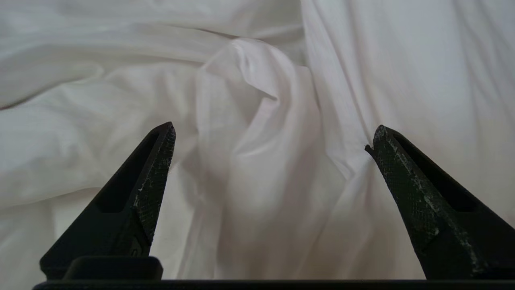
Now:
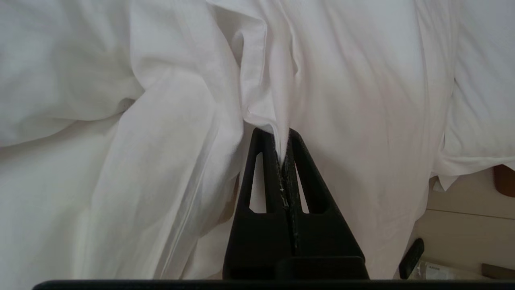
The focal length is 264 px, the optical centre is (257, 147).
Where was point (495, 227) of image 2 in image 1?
out of view
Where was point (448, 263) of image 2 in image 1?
out of view
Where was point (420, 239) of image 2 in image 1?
out of view
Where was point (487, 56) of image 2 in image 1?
out of view
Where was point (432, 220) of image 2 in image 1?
out of view
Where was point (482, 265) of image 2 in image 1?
out of view
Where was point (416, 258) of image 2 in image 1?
out of view
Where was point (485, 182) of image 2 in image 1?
out of view
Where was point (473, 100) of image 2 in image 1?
out of view
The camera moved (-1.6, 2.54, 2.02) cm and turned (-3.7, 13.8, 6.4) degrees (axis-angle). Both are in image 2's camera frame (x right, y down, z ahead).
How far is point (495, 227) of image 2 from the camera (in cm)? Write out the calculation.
Match in image 1: out of view, so can't triangulate
Depth by eye ≈ 68.9 cm
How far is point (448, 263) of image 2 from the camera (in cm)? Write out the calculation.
Match in image 1: out of view, so can't triangulate
Depth by eye ≈ 78.8 cm
